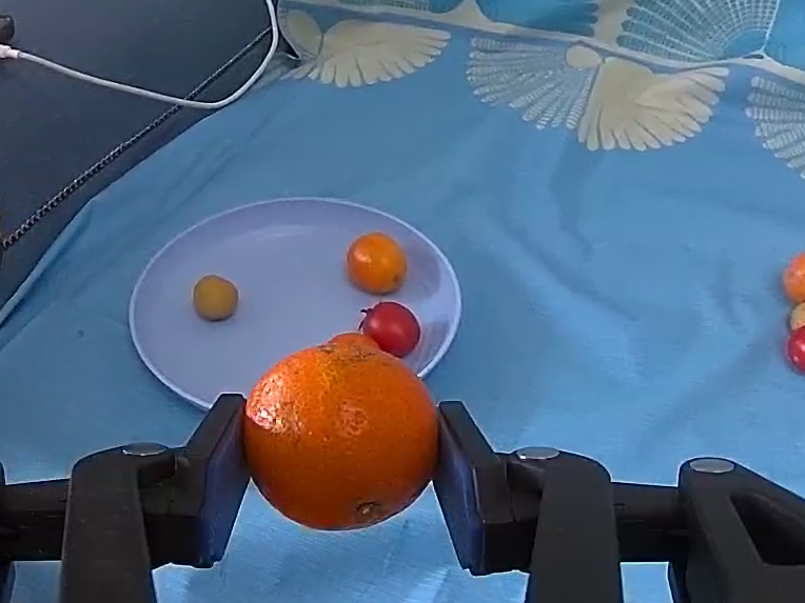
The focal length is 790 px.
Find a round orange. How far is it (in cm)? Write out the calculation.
Location: (339, 437)
Edges: (251, 471), (431, 400)
Apparent size = sqrt((431 - 251)**2 + (471 - 400)**2) = 193 px
Actual size ~ 3.0 cm
Depth = focal length * actual size / apparent size = 790 * 3.0 / 193 = 12.3 cm
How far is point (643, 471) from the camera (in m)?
0.367
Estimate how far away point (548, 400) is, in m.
0.413
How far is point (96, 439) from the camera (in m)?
0.395
